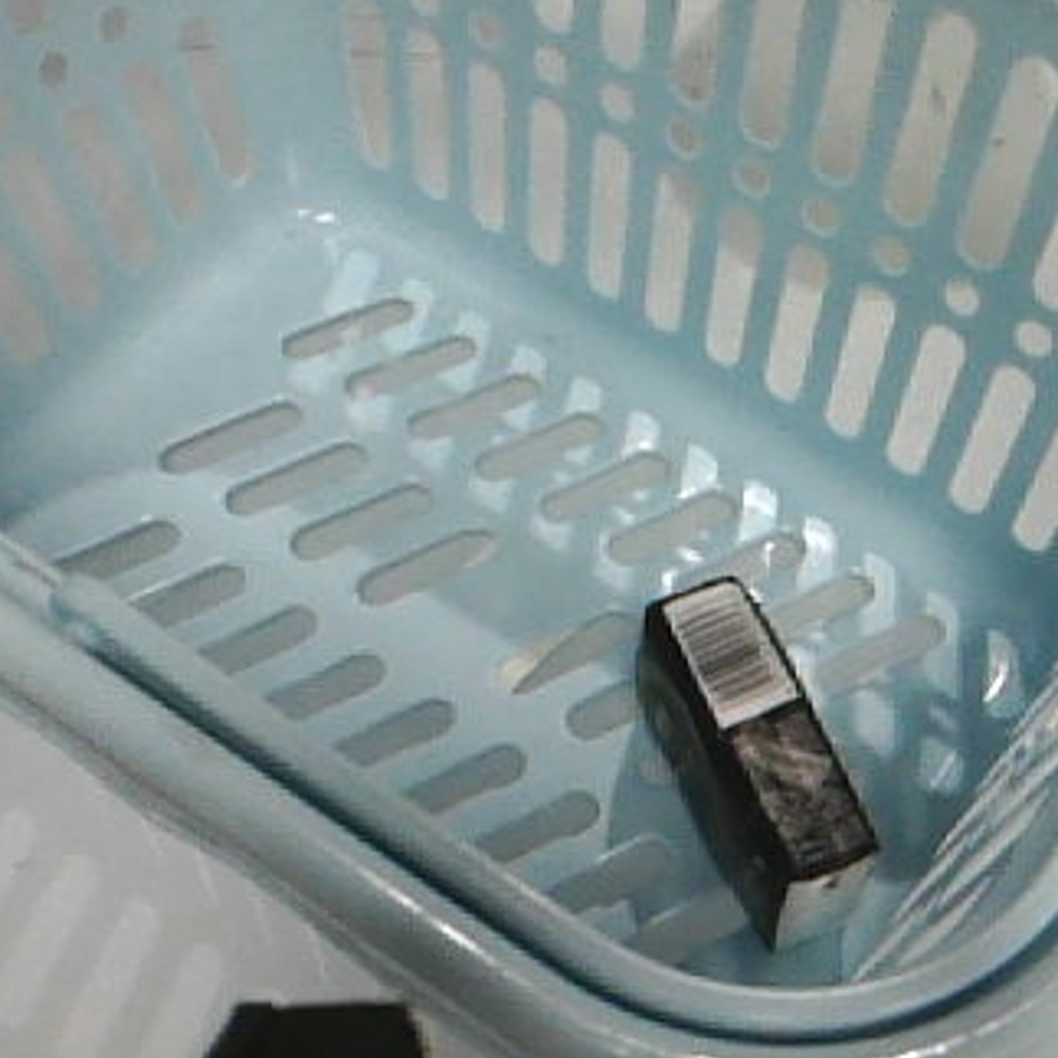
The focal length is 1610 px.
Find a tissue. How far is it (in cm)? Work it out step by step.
Pixel: (761, 764)
Edges: (670, 598), (826, 911)
Span in pixels = √((826 − 670)² + (911 − 598)²) = 350 px
Real span ≈ 7.6 cm
Distance from the camera = focal length × real span / span in pixels = 1610 × 7.6 / 350 = 35.0 cm
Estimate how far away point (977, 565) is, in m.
0.423
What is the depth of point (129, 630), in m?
0.210
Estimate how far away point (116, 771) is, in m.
0.208
